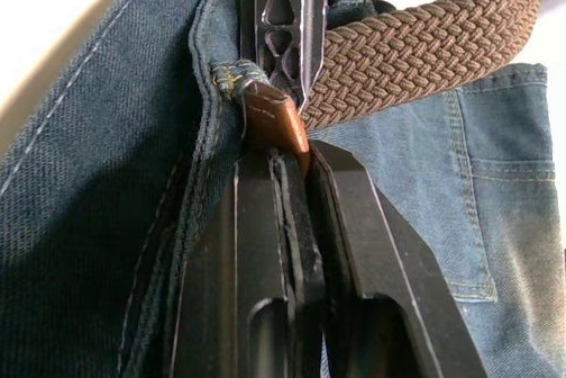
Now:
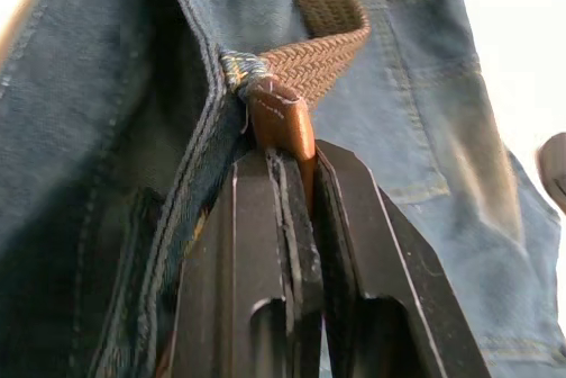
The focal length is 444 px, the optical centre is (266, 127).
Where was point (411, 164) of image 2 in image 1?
[466, 263]
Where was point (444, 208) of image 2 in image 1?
[490, 317]
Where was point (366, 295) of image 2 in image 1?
on the gripper
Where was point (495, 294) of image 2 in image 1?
out of view
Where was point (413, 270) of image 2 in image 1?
on the gripper
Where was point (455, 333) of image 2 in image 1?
on the gripper
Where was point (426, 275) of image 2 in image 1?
on the gripper
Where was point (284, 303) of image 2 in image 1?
on the gripper
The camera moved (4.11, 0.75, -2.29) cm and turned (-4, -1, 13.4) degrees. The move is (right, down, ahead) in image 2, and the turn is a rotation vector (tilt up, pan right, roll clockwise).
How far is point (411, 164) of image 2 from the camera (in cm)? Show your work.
In image 1: (466, 263)
Lens distortion: small
Corrected for the turn = (466, 263) rotated by (4, 1, -13.4) degrees = (495, 181)
Disparity in x = 495 − 411 = 84 px
Pixels from centre = 495 − 266 = 229 px
Depth = (focal length × move right − pixels from centre × move ahead) ÷ disparity = (444 × 4.11 − 229 × (-2.29)) ÷ 84 = (1824.84 − (-524.41)) ÷ 84 = 2349.25 ÷ 84 = 28.0 cm
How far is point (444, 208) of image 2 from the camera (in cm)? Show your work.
In image 1: (490, 317)
Lens distortion: small
Corrected for the turn = (490, 317) rotated by (4, 1, -13.4) degrees = (529, 227)
Disparity in x = 529 − 444 = 85 px
Pixels from centre = 529 − 266 = 263 px
Depth = (focal length × move right − pixels from centre × move ahead) ÷ disparity = (444 × 4.11 − 263 × (-2.29)) ÷ 85 = (1824.84 − (-602.27)) ÷ 85 = 2427.11 ÷ 85 = 28.6 cm
